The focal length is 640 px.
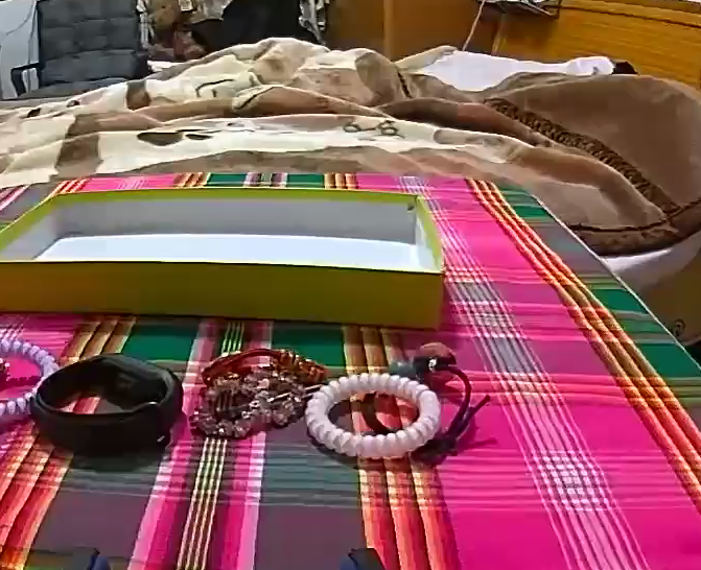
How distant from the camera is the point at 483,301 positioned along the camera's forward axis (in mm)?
389

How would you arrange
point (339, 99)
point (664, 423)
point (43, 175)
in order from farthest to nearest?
1. point (339, 99)
2. point (43, 175)
3. point (664, 423)

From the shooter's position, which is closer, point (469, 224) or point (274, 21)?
point (469, 224)

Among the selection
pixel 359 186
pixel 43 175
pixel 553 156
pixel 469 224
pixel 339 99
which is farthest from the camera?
pixel 339 99

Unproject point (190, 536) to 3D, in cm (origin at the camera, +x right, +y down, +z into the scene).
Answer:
(-5.2, 8.3, 19.7)

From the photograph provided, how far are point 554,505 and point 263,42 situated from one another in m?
1.663

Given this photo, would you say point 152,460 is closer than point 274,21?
Yes

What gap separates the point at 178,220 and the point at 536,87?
2.974 ft

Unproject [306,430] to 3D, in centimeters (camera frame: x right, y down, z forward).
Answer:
(-1.8, 6.0, 25.9)

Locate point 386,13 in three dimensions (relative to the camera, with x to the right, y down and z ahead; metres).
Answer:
(0.159, -0.954, 2.117)

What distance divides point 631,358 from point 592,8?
1.738 m

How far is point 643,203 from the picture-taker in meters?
0.860

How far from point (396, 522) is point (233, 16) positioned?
2.721 metres

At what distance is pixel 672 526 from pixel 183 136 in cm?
95.0

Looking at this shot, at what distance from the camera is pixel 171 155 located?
0.944m

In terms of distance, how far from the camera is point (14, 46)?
2458 mm

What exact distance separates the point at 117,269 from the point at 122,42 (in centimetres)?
252.0

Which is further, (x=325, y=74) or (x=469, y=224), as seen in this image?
(x=325, y=74)

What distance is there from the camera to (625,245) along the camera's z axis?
0.825 m

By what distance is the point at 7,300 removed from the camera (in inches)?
13.49

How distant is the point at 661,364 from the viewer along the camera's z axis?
0.334 m

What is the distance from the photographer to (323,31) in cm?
278.9

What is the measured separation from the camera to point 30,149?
949 mm
